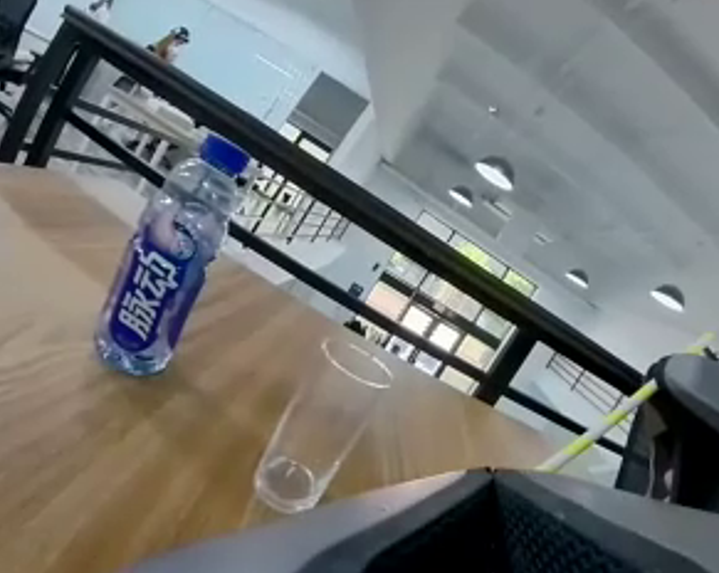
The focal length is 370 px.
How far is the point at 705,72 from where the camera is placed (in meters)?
2.068

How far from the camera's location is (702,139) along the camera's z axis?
261.9 cm

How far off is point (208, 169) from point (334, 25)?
518.0 centimetres

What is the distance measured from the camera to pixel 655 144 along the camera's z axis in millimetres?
3155

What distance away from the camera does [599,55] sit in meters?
2.822

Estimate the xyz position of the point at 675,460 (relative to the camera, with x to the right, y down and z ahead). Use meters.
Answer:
(0.154, 0.092, 0.133)

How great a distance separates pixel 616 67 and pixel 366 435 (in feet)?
13.484

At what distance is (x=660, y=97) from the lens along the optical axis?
8.699 feet

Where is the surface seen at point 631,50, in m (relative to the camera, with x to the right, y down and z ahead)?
(2.319, -2.283, 2.500)

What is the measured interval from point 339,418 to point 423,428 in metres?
0.323

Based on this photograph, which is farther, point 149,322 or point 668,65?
point 668,65

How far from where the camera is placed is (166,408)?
0.327m

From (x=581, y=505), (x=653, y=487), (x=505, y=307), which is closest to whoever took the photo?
(x=581, y=505)

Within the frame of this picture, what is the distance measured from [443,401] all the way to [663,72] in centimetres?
381.7

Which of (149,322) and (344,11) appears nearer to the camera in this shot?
(149,322)

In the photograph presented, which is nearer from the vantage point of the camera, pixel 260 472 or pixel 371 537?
pixel 371 537

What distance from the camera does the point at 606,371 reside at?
2.675 ft

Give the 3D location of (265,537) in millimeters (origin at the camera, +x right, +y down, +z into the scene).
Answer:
(-23, 53, 75)

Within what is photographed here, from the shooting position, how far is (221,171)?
1.038 ft

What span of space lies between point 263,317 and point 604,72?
4103mm

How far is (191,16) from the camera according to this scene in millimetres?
4606

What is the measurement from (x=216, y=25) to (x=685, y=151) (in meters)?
6.108

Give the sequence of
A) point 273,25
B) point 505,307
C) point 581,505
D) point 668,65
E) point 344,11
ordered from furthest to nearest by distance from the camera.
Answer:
point 273,25
point 344,11
point 668,65
point 505,307
point 581,505
